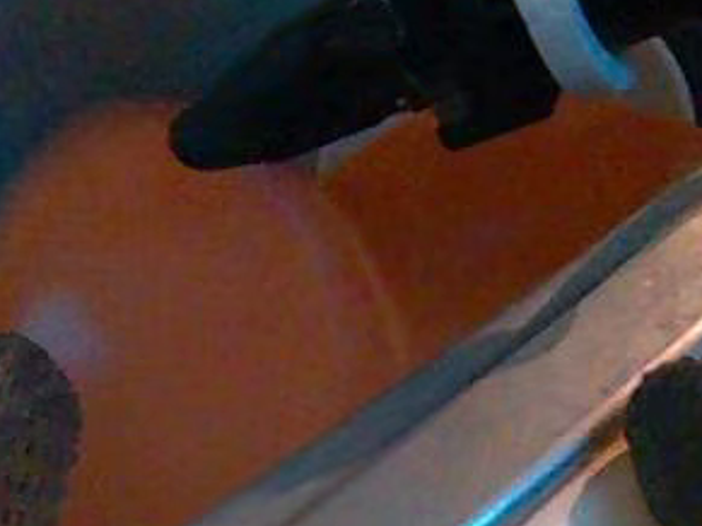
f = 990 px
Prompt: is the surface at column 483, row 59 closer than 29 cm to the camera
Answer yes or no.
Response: yes

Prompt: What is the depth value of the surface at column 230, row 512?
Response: 11.8 cm

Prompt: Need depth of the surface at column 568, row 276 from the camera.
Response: 13.8 cm

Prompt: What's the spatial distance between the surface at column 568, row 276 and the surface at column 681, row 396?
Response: 4.3 cm

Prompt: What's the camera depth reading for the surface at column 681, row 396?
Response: 9.6 cm

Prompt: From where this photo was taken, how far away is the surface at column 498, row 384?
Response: 12.6 cm

